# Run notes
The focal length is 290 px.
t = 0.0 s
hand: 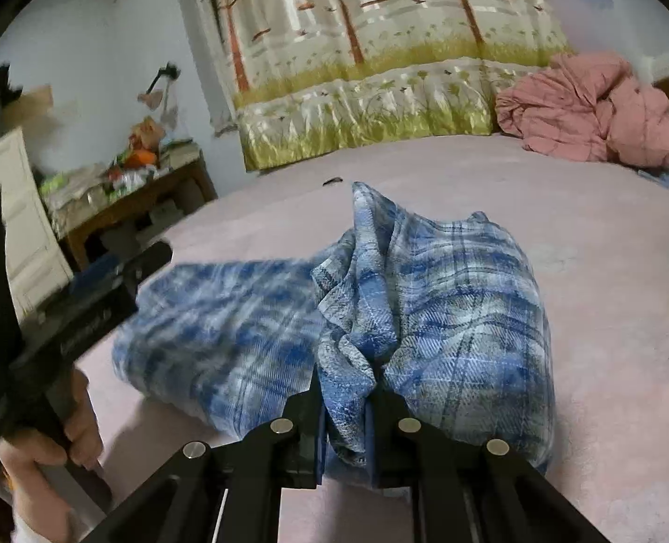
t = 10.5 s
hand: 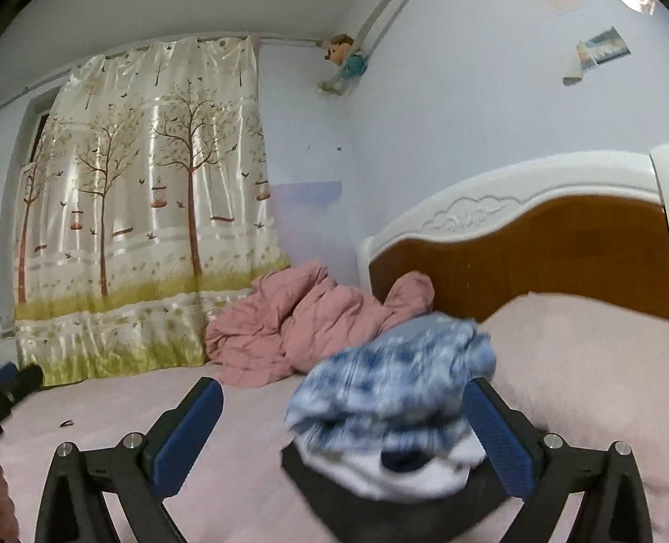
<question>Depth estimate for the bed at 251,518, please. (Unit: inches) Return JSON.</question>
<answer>{"result_in": 10.7}</answer>
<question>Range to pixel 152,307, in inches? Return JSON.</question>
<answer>{"result_in": 43.3}</answer>
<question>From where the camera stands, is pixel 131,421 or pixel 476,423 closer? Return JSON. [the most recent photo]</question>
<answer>{"result": "pixel 476,423"}</answer>
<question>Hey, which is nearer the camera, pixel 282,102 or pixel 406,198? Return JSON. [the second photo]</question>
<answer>{"result": "pixel 406,198"}</answer>
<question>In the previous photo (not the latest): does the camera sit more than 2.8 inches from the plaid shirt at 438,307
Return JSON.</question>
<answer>{"result": true}</answer>
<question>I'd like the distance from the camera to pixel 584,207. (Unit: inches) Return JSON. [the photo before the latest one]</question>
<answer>{"result_in": 12.4}</answer>
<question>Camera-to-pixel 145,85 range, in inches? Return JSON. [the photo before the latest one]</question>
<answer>{"result_in": 47.2}</answer>
